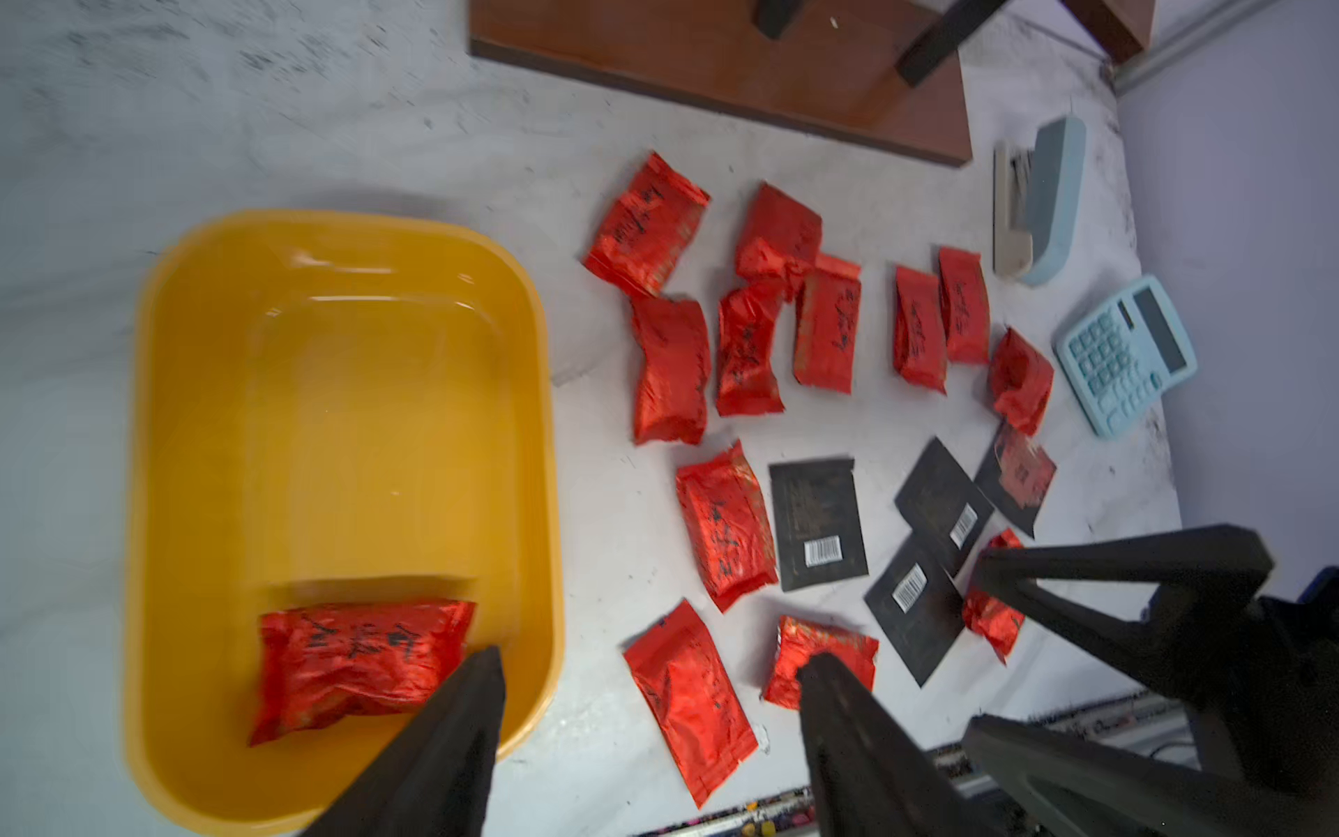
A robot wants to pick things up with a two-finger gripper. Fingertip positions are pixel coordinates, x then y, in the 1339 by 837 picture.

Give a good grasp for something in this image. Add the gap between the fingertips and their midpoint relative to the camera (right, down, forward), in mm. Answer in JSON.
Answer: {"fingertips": [[666, 525], [772, 516]], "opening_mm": 84, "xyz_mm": [45, 72, 334]}

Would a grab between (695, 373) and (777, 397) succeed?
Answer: No

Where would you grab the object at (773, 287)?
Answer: [[714, 283], [790, 317]]

